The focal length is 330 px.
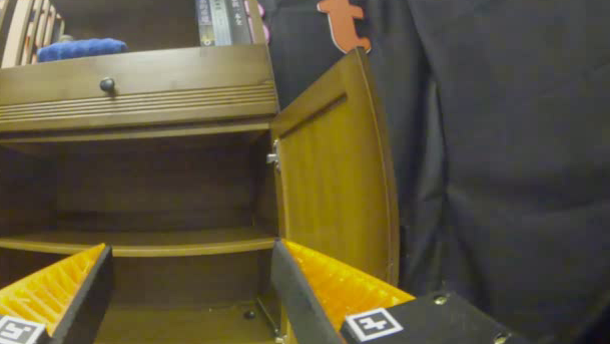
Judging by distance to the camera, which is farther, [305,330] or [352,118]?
[352,118]

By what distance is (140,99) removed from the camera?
1.448 feet

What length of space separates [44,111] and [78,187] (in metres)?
0.370

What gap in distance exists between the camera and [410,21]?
3.828 feet

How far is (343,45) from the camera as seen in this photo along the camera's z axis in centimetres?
106.7

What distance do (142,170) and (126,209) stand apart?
0.123m

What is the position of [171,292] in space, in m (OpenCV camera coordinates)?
(-0.328, 0.392, 0.777)

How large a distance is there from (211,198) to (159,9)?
0.683 meters

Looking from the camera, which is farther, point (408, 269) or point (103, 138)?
point (408, 269)

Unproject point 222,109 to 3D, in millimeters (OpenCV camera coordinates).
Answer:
(-131, -113, 492)

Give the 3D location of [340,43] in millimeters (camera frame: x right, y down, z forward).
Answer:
(151, -499, 1063)

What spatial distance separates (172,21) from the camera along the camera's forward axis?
835 mm

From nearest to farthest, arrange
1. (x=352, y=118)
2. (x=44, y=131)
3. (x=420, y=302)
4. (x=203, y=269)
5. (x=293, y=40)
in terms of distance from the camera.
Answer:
(x=420, y=302) → (x=352, y=118) → (x=44, y=131) → (x=203, y=269) → (x=293, y=40)

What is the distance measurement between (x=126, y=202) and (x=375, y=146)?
27.00 inches

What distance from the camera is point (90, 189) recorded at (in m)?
0.681

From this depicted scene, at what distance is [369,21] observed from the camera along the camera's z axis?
1.129 m

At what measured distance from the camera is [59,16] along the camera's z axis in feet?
2.174

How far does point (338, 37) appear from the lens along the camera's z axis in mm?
1064

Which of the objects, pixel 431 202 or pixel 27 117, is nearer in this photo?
pixel 27 117

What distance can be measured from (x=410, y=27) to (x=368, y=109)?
1.134 m

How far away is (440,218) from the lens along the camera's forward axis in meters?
1.099

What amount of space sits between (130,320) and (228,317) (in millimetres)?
252

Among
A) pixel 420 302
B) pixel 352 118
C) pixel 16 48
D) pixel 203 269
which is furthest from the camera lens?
pixel 203 269
